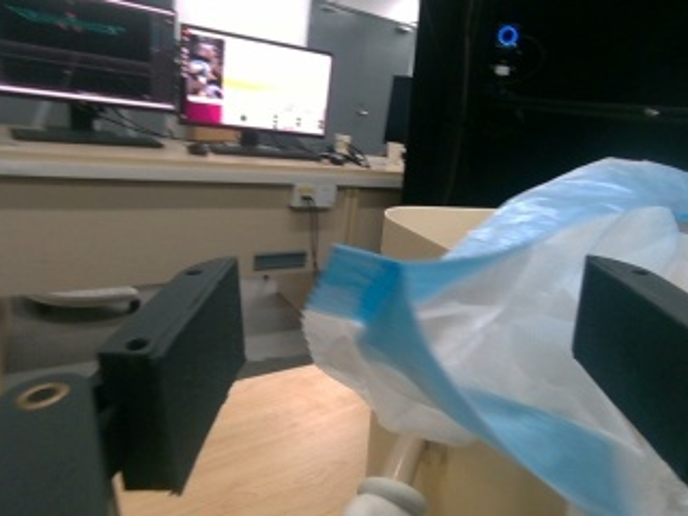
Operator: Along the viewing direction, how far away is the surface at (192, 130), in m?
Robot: approx. 1.819 m
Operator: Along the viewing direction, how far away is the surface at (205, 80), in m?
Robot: approx. 1.731 m
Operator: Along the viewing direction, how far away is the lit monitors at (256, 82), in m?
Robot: approx. 1.809 m
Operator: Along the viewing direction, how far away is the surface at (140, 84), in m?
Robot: approx. 1.648 m
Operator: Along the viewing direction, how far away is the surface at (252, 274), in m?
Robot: approx. 1.694 m
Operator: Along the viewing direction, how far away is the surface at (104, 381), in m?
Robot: approx. 0.067 m
